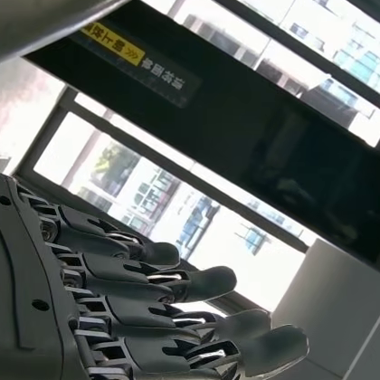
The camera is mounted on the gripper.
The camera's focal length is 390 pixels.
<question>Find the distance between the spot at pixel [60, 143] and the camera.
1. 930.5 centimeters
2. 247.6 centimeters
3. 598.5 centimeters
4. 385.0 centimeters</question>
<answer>2</answer>
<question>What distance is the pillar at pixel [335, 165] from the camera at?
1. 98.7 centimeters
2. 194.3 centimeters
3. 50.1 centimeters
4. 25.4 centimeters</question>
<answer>3</answer>
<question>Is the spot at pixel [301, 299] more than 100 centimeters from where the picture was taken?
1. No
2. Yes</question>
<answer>2</answer>
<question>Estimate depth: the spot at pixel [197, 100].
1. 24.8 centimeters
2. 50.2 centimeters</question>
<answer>2</answer>
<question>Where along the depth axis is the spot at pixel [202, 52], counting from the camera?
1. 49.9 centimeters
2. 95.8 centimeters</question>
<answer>1</answer>
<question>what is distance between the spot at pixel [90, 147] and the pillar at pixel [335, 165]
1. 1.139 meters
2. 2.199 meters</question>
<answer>2</answer>
